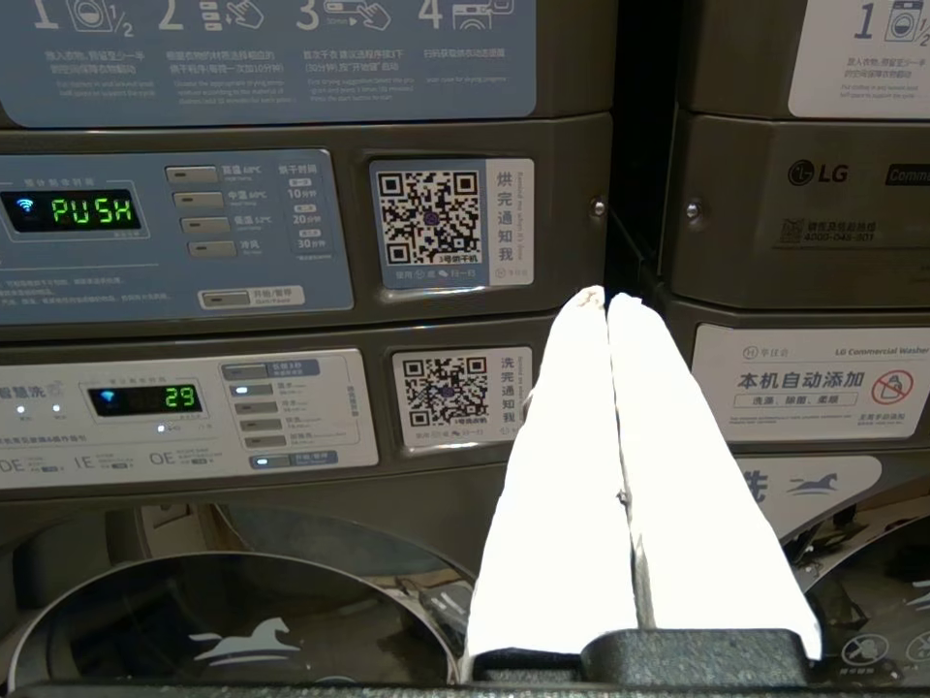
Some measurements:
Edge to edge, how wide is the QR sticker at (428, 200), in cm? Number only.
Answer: 6.3
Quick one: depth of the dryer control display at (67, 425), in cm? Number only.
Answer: 45.6
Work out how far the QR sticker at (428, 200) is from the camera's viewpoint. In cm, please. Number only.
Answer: 39.9
